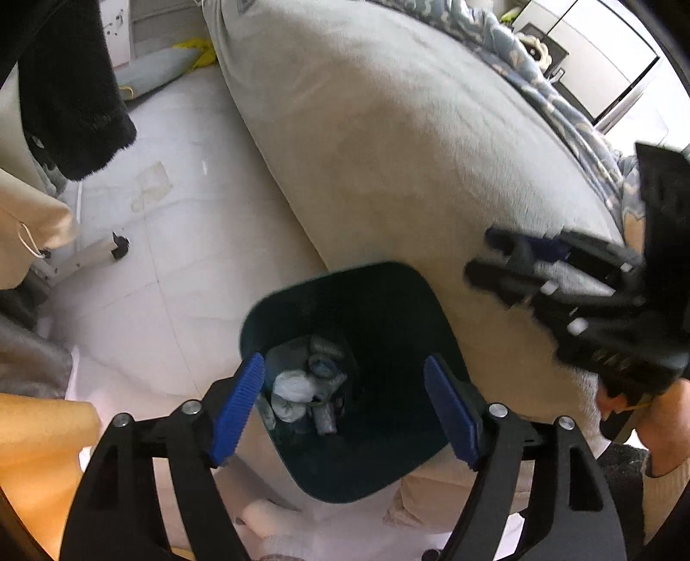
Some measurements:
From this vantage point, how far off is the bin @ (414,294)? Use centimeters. around 30.6 centimetres
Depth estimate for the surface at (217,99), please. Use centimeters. around 68.0 centimetres
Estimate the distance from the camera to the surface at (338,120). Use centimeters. around 30.4 centimetres
